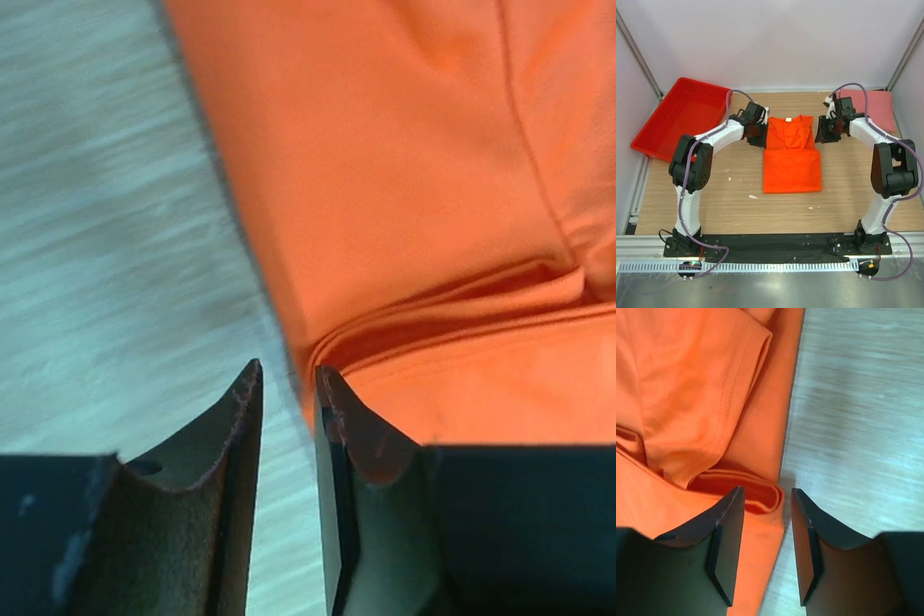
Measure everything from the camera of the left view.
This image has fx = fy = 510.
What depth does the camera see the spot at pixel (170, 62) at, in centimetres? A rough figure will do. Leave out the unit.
14
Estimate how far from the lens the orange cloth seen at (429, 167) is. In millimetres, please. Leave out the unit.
166
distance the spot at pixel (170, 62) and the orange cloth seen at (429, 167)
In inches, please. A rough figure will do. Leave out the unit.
3
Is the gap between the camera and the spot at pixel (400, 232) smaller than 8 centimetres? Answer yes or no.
No
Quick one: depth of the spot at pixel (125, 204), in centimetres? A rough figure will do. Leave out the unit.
15
